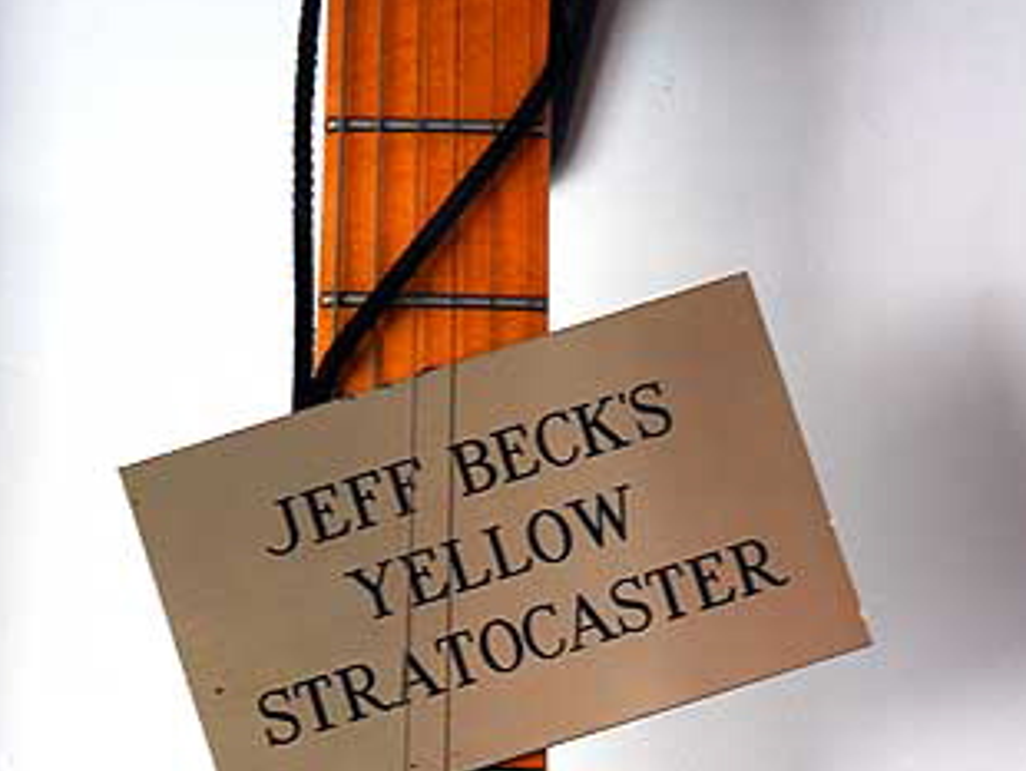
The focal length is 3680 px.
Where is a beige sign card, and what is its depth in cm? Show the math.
Position in the image: (494, 557)
Opposite edges: (183, 656), (805, 458)
Apparent span = √((805 - 183)² + (656 - 458)²) = 653 px
Actual span ≈ 12.6 cm
Distance = focal length · actual span / apparent span = 3680 · 12.6 / 653 = 71.0 cm
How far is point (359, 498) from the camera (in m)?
0.71
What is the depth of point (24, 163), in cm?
80.3
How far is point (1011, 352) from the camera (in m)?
0.79
